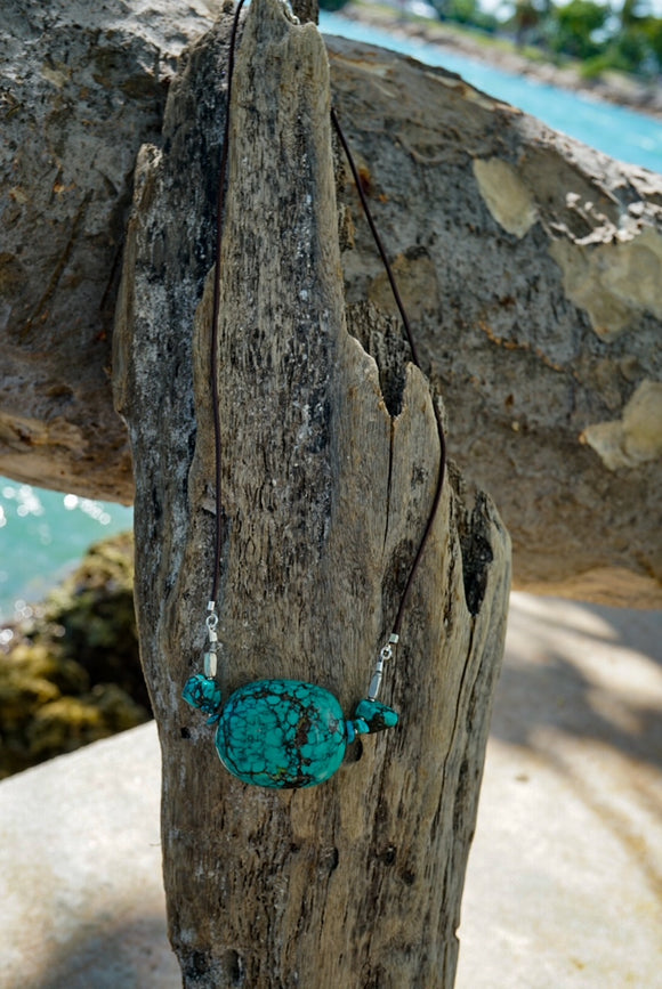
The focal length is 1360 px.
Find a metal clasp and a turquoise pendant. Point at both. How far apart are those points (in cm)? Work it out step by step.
Metal clasp: at (212, 641), depth ≈ 44.7 cm
Turquoise pendant: at (283, 730), depth ≈ 43.1 cm
Offset across the image ≈ 3.6 cm
Depth offset = 44.7 - 43.1 = 1.6 cm
Total distance = √(offset across the image² + depth offset²) = √(3.6² + 1.6²) = 3.9 cm
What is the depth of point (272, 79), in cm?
48.0
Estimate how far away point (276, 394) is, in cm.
46.3
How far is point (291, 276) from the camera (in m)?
0.469
